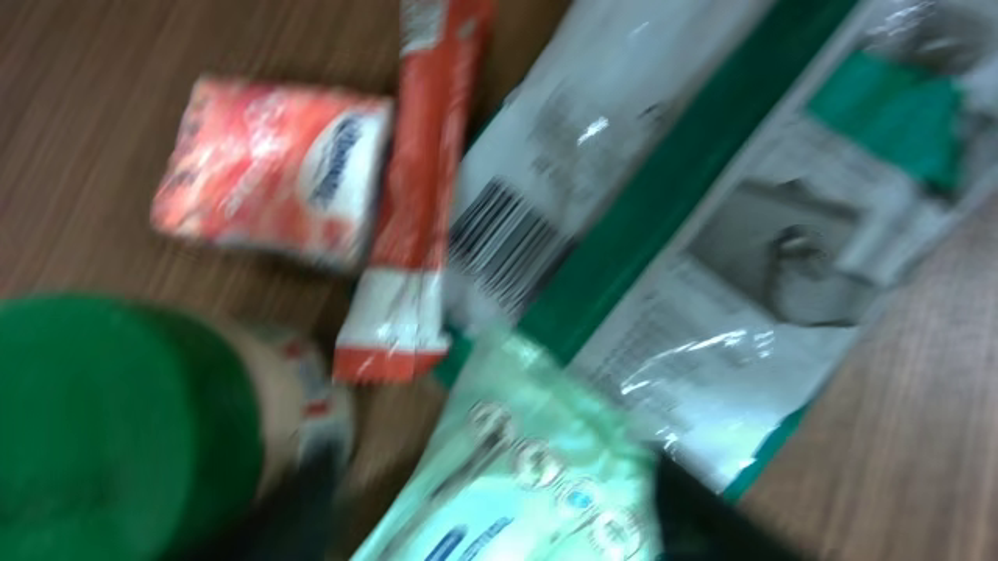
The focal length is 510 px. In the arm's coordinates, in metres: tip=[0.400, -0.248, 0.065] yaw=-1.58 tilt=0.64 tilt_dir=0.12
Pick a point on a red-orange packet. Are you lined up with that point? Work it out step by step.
Red-orange packet: at (393, 342)
Spot straight below the gripper: (508, 441)
Error right in the picture ~ -0.036 m
Error up in the picture ~ 0.027 m
Picture right, in the arm's axes = (cos(yaw), sin(yaw)) = (cos(-1.58), sin(-1.58)) = (-0.009, -1.000)
Picture up, in the arm's axes = (-sin(yaw), cos(yaw)) = (1.000, -0.009)
Move = error right * picture right + error up * picture up = -0.036 * (-0.009, -1.000) + 0.027 * (1.000, -0.009) = (0.027, 0.036) m
New position = tip + move = (0.400, -0.248) + (0.027, 0.036) = (0.427, -0.212) m
Length of the move = sqrt(0.027**2 + 0.036**2) = 0.045 m
Lined up (within 0.02 m)? 0.045 >= 0.02, so no
